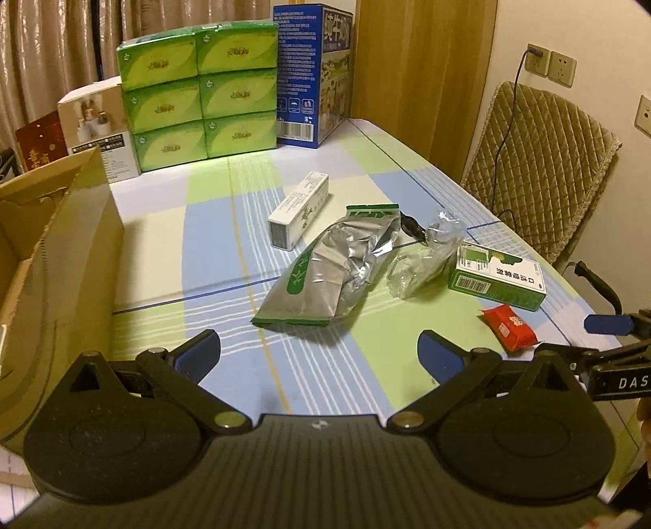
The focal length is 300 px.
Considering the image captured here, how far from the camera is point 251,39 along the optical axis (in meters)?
0.390

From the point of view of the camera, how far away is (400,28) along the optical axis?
0.580 metres

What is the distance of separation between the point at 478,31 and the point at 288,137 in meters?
0.724

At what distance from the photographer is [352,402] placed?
218 mm

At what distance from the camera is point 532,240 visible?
2.337 feet

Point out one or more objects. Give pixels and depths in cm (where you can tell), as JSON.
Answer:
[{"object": "crumpled clear bag", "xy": [425, 254]}, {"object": "silver foil pouch", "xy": [330, 271], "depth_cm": 26.7}, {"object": "open cardboard box", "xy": [61, 261], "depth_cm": 16.9}, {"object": "small red packet", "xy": [509, 326], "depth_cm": 24.1}, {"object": "long white carton", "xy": [300, 208], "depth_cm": 34.2}, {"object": "white box", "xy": [98, 126], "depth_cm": 38.2}]

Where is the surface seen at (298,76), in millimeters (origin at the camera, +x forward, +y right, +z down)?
(473, -38, -324)

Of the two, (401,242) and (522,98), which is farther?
(522,98)

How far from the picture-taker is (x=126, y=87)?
36.3cm

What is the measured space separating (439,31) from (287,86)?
20.19 inches

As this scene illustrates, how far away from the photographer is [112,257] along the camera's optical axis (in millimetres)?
292

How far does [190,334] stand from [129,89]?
413 millimetres

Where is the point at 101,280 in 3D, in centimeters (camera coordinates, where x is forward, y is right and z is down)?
(24.7, -22.0, 2.3)

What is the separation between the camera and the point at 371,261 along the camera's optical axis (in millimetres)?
316

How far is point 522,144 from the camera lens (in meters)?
0.681

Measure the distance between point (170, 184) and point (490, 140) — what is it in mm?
880

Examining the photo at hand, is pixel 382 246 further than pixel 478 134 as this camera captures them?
No

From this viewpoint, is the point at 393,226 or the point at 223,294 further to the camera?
the point at 393,226
